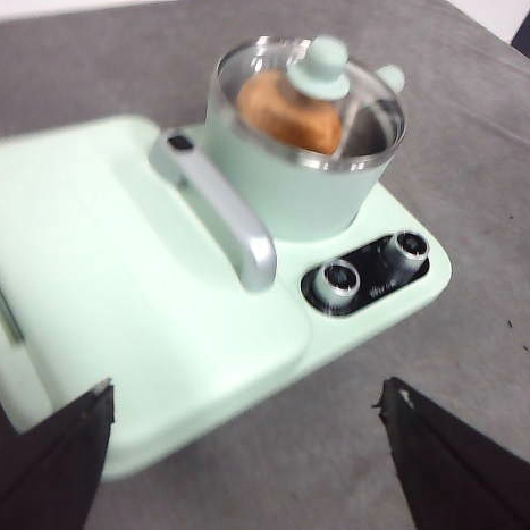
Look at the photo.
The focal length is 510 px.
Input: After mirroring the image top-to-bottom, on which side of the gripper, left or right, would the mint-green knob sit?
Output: right
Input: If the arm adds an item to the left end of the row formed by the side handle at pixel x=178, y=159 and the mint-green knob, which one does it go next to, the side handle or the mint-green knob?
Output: the side handle
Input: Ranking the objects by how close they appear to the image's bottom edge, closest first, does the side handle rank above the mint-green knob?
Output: yes
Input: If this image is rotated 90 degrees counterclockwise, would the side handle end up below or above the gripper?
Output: below
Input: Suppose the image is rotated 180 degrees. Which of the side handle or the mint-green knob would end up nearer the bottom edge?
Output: the mint-green knob
